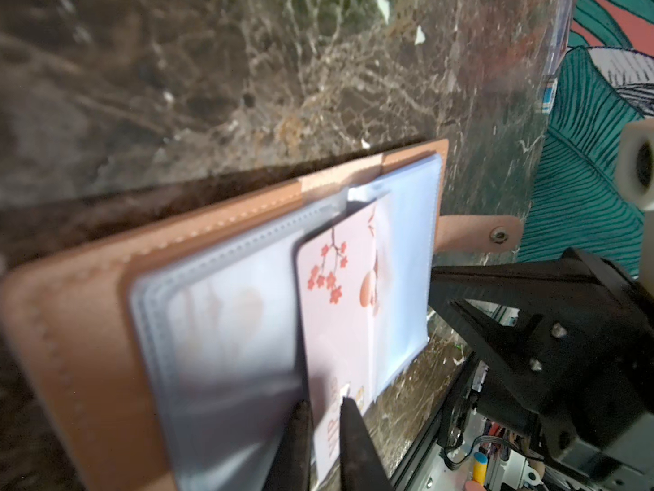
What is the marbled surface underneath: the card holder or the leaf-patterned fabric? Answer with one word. Holder
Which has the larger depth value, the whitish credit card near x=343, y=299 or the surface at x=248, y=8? the whitish credit card near x=343, y=299
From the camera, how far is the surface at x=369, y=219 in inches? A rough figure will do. 4 in
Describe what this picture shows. A robot gripper is at a pale card with a red flower design, which sits in the clear sleeve of an open tan card holder on a dark marbled surface.
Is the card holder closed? No, it is open.
